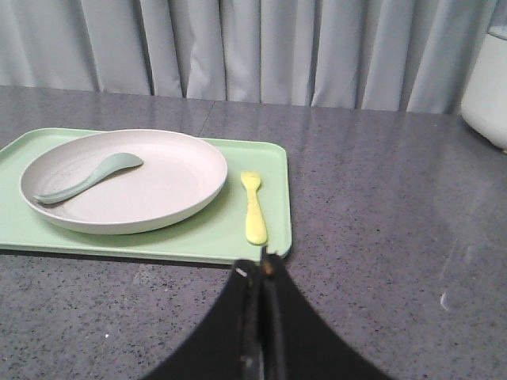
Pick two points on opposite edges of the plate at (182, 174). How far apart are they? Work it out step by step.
True size ≈ 21.7 cm
Edges: (20, 187), (225, 176)
Size in pixels = √((225 - 20)² + (187 - 176)²) = 205 px
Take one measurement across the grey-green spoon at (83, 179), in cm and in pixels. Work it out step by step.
True size ≈ 13.4 cm
Edges: (38, 201), (135, 155)
Size in pixels = √((135 - 38)² + (201 - 155)²) = 107 px
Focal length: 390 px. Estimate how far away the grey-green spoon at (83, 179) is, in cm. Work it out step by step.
Distance from the camera = focal length × true size / size in pixels = 390 × 13.4 / 107 = 48.8 cm
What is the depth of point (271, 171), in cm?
52.9
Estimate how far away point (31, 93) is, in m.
0.774
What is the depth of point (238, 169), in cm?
53.1
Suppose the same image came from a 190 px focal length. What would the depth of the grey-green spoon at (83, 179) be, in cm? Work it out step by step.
Distance from the camera = focal length × true size / size in pixels = 190 × 13.4 / 107 = 23.8 cm
